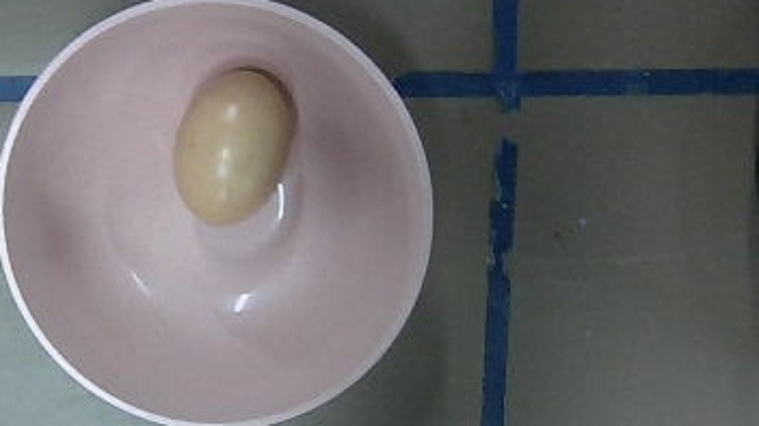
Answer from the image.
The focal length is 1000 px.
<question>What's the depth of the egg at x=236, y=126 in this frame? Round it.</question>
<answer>35 centimeters.</answer>
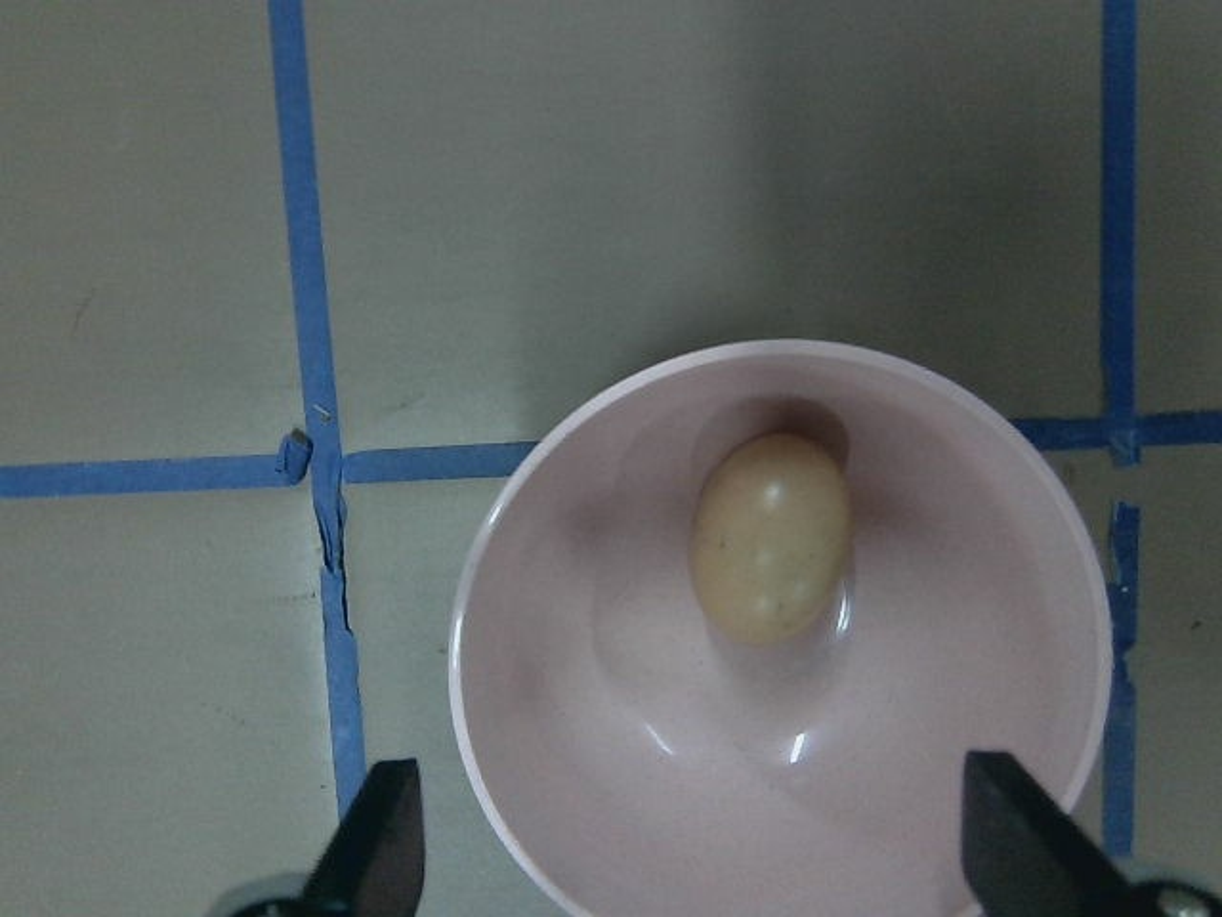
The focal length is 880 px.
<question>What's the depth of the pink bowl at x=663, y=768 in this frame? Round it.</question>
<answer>25 centimeters.</answer>
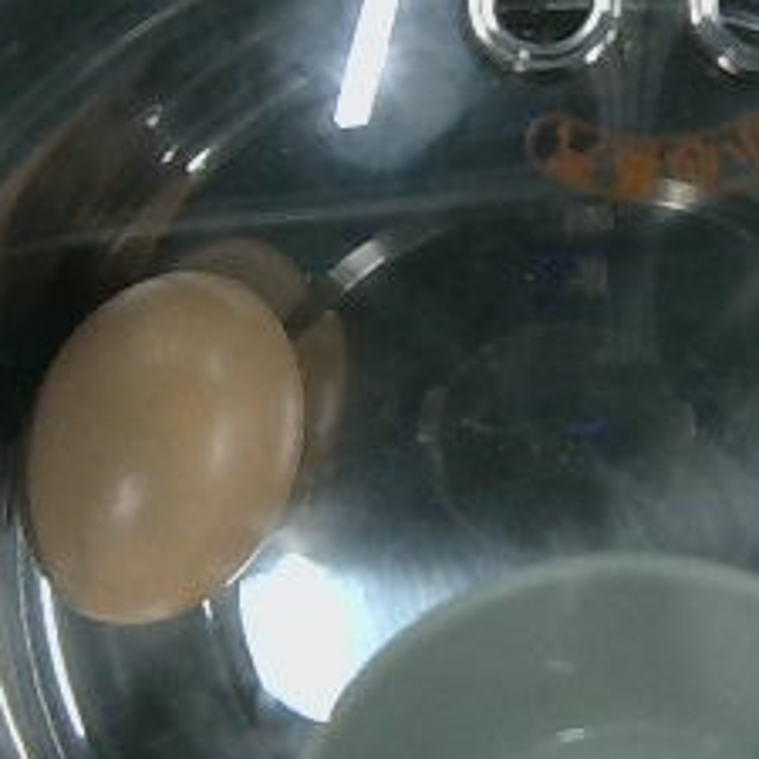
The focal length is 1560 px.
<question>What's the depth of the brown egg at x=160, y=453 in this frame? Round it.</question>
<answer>24 centimeters.</answer>
